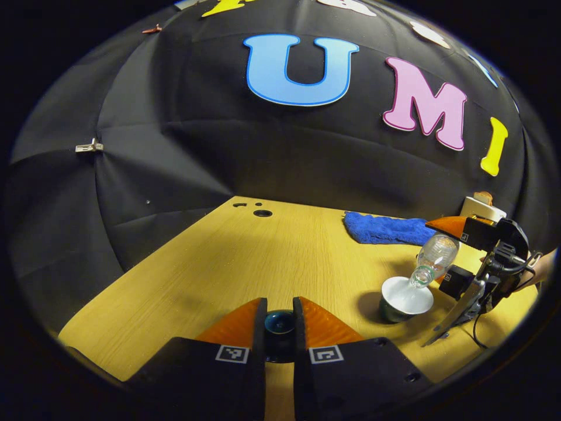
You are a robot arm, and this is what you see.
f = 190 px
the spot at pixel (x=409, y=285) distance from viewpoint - 0.197m
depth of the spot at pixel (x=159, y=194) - 0.556m
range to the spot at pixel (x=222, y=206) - 0.609m
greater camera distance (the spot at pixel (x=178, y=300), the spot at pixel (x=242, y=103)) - the spot at pixel (x=242, y=103)
